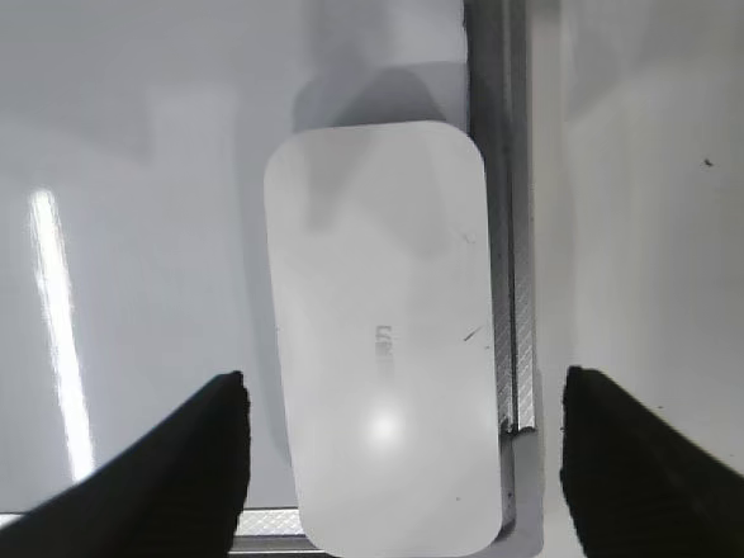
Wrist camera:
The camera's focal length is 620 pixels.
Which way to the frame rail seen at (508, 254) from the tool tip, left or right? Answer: right
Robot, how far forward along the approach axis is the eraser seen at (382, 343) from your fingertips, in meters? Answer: 0.054
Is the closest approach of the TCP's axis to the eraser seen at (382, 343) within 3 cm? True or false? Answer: True
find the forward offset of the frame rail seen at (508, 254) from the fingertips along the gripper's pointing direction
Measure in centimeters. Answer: 8.9
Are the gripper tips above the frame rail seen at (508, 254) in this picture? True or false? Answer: False
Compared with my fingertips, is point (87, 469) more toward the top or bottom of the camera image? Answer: Bottom
